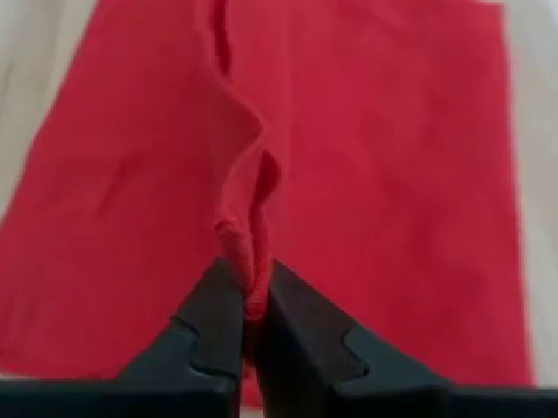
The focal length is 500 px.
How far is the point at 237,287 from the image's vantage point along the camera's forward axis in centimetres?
8.7

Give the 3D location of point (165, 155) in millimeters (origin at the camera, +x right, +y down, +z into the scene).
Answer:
(-56, -26, 240)

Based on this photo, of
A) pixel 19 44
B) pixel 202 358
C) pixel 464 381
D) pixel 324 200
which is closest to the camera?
pixel 202 358

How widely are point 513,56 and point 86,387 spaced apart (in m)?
0.299

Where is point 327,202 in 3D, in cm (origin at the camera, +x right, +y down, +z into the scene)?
(2.1, -0.3, 23.0)

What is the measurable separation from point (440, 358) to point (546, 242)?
0.248ft

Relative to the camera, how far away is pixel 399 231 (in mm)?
226

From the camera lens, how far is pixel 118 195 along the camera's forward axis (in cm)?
22.9

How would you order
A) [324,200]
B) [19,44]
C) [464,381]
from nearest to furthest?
[464,381] < [324,200] < [19,44]

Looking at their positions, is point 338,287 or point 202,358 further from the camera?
point 338,287

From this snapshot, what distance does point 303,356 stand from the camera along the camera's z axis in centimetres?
6.9

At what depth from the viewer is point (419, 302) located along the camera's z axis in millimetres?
213

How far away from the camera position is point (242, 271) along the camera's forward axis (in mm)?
93

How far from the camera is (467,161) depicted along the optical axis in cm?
24.4

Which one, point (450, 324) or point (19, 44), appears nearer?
point (450, 324)

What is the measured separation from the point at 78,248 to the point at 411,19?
8.35 inches

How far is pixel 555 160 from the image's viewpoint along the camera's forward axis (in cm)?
25.5

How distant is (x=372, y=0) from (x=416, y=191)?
119 millimetres

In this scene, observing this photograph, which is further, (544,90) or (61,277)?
(544,90)

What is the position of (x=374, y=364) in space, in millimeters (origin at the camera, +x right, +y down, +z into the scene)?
(11, 19, 65)

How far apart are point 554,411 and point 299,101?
222mm

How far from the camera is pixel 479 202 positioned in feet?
0.772

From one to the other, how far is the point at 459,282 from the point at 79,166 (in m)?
0.178
